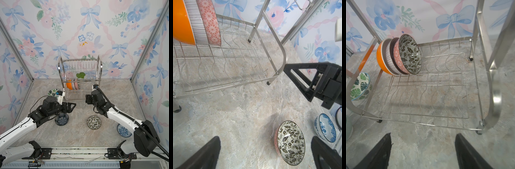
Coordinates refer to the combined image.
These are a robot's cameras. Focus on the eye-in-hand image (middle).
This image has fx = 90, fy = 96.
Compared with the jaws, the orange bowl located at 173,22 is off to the left.
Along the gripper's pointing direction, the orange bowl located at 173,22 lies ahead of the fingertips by 17 centimetres.
